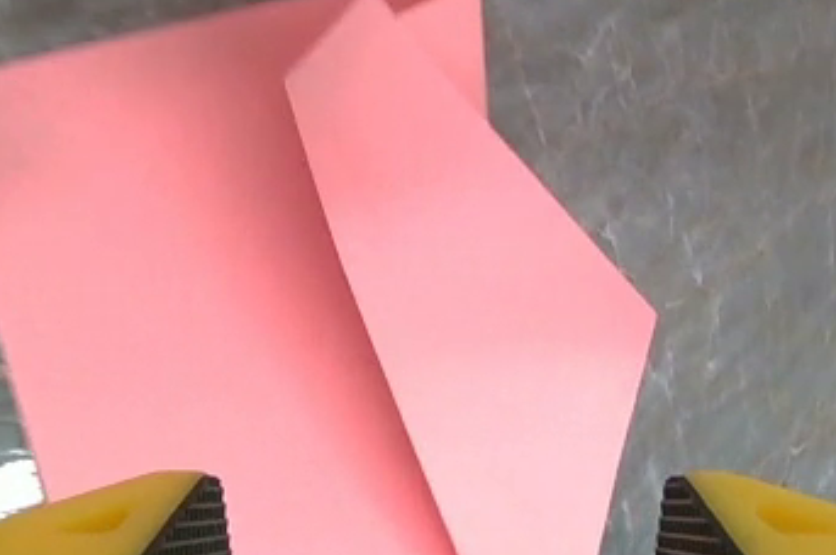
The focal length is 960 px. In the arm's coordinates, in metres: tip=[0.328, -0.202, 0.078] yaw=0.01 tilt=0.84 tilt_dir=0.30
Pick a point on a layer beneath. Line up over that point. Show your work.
Layer beneath: at (269, 303)
Going straight down, the gripper lands at: (108, 332)
Error right in the picture ~ 0.028 m
Error up in the picture ~ -0.003 m
Picture right, in the arm's axes = (cos(yaw), sin(yaw)) = (cos(0.01), sin(0.01)) = (1.000, 0.010)
Picture up, in the arm's axes = (-sin(yaw), cos(yaw)) = (-0.010, 1.000)
Move = error right * picture right + error up * picture up = 0.028 * (1.000, 0.010) + (-0.003) * (-0.010, 1.000) = (0.028, -0.003) m
Target = tip + move = (0.328, -0.202) + (0.028, -0.003) = (0.356, -0.205) m
Length of the move = sqrt(0.028**2 + (-0.003)**2) = 0.028 m
Already lined up (within 0.02 m)? 0.028 >= 0.02, so no
